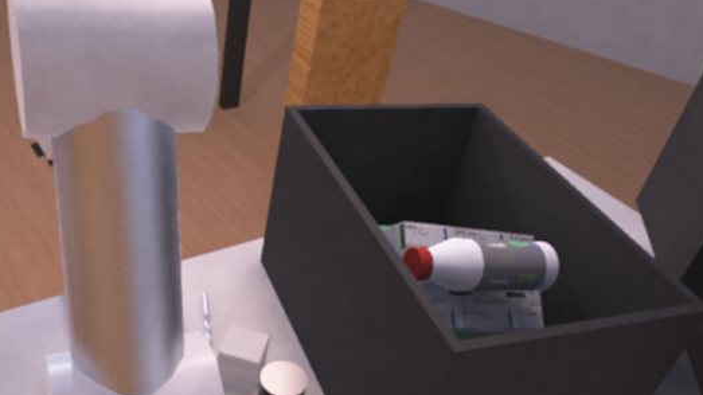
[INFO] the block at <242, 358> z distance from camera (metres): 0.697
[INFO] range to the bottle at <485, 265> (metres): 0.643
[INFO] pixel <420, 328>/pixel <375, 85> closer to camera: pixel <420, 328>
[INFO] pixel <276, 380> or pixel <687, 110> farther away: pixel <687, 110>
